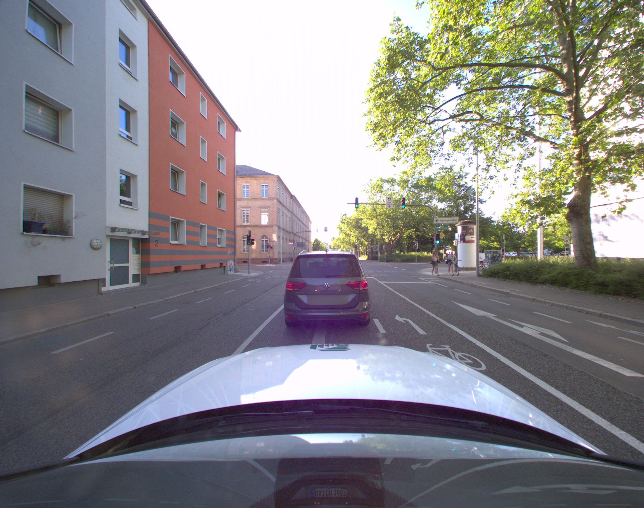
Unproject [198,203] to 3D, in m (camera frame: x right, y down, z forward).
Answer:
(-7.93, -2.98, 14.92)

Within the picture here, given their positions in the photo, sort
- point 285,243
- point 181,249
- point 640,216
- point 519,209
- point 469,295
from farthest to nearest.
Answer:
point 285,243 → point 640,216 → point 519,209 → point 181,249 → point 469,295

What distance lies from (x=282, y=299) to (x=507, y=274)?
1178cm

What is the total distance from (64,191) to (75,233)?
1.31 metres

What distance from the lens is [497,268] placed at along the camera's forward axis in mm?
13399

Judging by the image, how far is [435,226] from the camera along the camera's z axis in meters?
18.7

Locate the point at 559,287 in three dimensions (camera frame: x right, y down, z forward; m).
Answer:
(9.22, 1.38, 9.52)

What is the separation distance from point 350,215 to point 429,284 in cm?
5693

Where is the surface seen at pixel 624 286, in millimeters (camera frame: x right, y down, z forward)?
(9293, 1036, 7506)

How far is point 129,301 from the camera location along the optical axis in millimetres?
8111

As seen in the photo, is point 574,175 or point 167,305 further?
point 574,175

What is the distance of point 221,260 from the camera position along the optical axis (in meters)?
17.8

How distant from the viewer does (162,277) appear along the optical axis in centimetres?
1199

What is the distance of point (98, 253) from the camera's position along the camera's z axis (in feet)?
28.0

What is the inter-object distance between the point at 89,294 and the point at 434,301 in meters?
11.8

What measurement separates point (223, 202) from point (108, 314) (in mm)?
13388

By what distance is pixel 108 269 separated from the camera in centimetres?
936

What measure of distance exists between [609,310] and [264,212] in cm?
3640

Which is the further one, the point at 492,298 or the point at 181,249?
the point at 181,249

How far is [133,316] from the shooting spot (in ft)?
20.8

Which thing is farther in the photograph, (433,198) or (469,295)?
(433,198)

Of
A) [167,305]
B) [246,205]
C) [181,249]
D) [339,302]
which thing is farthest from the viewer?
[246,205]

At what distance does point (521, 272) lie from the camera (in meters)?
11.6
